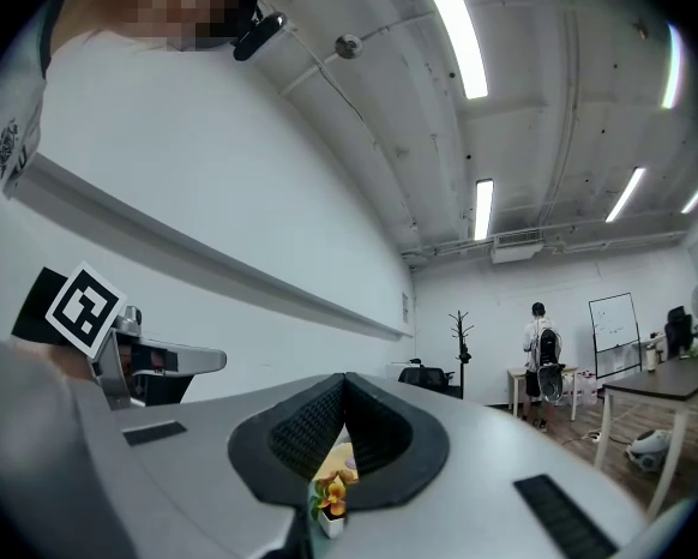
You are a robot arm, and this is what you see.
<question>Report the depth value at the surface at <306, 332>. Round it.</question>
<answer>1.3 metres</answer>
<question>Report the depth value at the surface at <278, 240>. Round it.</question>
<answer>1.1 metres</answer>
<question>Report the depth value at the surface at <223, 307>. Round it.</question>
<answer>0.8 metres</answer>
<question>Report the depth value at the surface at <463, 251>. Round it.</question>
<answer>3.7 metres</answer>
